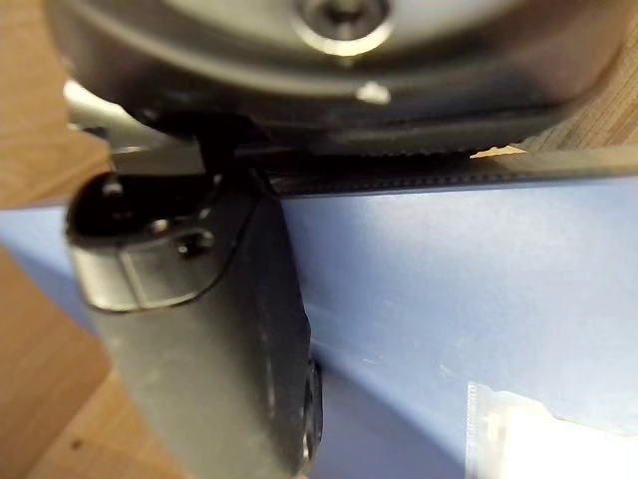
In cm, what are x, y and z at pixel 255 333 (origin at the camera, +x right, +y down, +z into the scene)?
(-1.7, 2.2, 7.3)

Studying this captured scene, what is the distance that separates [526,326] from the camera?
0.075 metres

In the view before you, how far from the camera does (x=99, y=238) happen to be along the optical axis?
0.054 m

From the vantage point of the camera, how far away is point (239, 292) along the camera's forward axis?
0.219 ft

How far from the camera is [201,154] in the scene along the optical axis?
0.197ft

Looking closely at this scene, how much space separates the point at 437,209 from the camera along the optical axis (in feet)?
0.215

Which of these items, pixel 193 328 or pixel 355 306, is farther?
pixel 355 306

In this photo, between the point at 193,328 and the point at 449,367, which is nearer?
the point at 193,328

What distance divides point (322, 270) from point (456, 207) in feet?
0.128

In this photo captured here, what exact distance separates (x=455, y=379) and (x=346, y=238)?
5.9 centimetres

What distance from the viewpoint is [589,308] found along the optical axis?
0.067m

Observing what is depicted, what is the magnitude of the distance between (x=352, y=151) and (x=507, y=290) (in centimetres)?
5.0

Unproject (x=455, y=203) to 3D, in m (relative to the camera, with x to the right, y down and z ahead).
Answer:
(0.028, -0.009, 0.064)

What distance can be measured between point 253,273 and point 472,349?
6.4 cm

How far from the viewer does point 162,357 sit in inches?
2.68

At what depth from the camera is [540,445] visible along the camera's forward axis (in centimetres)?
9.5

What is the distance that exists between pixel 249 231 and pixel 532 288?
0.066 m

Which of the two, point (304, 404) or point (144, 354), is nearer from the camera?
point (144, 354)

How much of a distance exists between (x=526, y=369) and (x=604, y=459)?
0.147 feet

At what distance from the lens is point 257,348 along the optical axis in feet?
0.242

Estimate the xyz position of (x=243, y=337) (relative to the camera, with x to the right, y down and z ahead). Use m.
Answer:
(-0.019, 0.022, 0.070)
